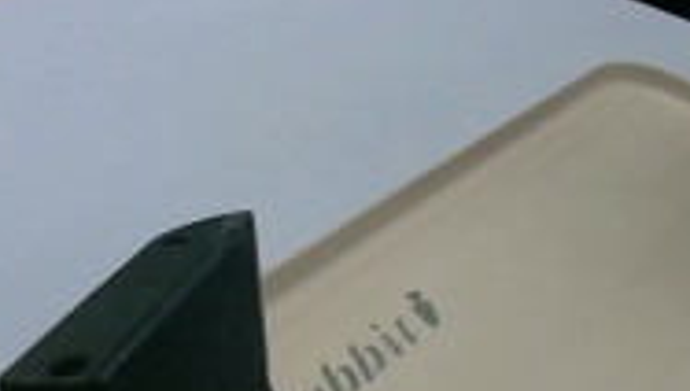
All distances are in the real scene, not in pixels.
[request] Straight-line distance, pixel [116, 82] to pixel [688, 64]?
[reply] 357mm
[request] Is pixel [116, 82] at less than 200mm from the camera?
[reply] No
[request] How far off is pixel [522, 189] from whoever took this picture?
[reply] 377mm
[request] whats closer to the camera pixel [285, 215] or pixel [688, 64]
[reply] Pixel [285, 215]
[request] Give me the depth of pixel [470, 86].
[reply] 465mm
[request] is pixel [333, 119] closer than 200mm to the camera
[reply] No
